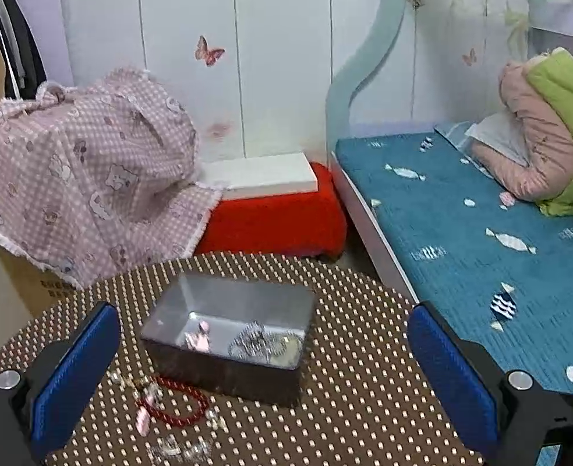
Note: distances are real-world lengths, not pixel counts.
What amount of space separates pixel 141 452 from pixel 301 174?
4.074 feet

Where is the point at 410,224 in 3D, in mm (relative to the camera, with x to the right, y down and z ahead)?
(365, -20, 1019)

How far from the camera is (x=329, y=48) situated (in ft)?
4.489

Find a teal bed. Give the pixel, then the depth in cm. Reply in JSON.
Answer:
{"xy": [526, 244], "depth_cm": 89.3}

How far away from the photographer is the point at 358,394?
30.2cm

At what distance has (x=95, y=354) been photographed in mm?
87

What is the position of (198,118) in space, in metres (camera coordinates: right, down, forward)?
(-0.377, -0.492, 1.471)

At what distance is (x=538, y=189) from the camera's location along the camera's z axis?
991 mm

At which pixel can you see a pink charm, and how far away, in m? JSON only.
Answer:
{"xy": [199, 337], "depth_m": 0.359}

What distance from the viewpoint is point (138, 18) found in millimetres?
1187

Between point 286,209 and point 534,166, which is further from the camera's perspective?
point 286,209

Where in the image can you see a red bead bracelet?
[177,405]

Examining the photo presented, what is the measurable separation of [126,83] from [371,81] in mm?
1021

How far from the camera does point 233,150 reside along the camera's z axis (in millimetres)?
1573

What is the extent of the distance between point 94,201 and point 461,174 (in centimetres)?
126.6

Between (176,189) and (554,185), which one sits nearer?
(554,185)

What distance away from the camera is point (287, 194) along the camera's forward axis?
53.79 inches

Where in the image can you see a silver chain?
[258, 343]

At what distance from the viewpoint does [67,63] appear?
3.884ft

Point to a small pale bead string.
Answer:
(167,448)

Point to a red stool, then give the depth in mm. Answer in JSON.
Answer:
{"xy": [275, 220], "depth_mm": 1379}

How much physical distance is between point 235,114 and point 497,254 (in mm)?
1161
